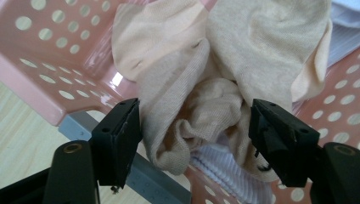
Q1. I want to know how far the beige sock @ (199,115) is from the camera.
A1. 0.101 m

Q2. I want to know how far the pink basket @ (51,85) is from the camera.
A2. 0.106 m

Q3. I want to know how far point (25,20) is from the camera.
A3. 0.110 m

